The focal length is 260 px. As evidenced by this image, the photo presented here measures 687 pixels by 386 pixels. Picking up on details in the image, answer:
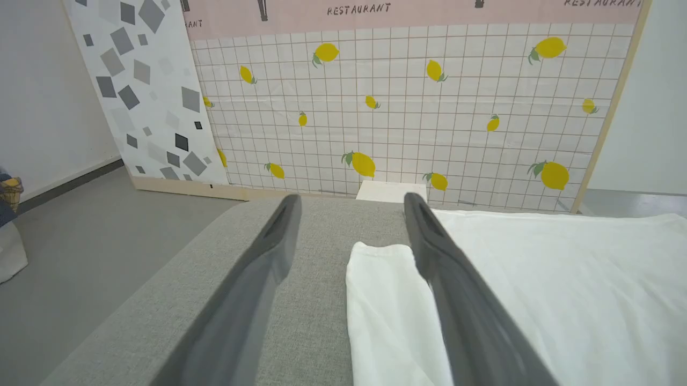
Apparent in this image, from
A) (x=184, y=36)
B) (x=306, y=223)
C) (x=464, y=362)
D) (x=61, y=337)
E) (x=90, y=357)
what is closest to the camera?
(x=464, y=362)

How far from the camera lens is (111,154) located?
1.545m

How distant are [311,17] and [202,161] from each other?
720 mm

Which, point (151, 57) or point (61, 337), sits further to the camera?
point (151, 57)

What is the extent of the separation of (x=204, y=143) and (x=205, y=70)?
11.26 inches

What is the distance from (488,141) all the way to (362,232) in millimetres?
652

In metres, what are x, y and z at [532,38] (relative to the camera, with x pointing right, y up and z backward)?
(0.493, 0.374, -0.660)

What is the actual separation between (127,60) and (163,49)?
0.186 m

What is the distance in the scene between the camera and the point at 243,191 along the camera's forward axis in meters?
1.134

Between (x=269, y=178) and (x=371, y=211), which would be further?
(x=269, y=178)

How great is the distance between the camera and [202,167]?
112.7 cm

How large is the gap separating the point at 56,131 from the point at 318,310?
179.0cm

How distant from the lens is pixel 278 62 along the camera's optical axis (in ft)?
2.768

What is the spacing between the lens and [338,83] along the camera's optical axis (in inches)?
32.69

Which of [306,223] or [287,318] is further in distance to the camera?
[306,223]

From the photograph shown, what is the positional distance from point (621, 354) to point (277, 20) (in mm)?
953

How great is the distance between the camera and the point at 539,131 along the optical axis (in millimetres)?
751

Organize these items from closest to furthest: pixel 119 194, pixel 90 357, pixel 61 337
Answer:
pixel 90 357
pixel 61 337
pixel 119 194

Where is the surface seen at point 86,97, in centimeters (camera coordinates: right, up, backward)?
(-137.2, 46.3, -136.8)

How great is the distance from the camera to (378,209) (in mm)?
394

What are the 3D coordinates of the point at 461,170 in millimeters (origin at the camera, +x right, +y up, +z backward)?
(393, 41, -860)

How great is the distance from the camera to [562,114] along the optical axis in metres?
0.717

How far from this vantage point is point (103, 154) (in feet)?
4.933
